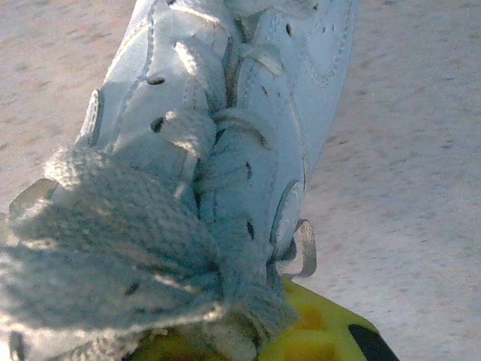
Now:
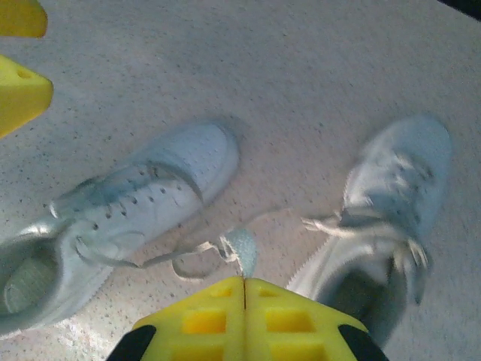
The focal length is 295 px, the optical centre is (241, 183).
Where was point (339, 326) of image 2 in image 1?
on the gripper
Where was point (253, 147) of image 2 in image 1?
out of view
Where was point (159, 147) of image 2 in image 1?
out of view
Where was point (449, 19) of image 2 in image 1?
out of view
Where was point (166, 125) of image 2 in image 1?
out of view
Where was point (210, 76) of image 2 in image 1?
out of view
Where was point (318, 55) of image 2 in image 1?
out of view
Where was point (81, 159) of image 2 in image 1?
out of view
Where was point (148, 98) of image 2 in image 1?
out of view
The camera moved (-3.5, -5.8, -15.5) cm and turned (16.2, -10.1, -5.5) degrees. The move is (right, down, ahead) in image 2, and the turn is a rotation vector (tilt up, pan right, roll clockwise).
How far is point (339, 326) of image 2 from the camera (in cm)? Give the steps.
Same point in image 1: it moves with the camera, so can't triangulate
Estimated depth ≈ 6.2 cm
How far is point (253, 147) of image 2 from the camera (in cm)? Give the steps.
Same point in image 1: out of view, so can't triangulate
Estimated depth ≈ 35.3 cm
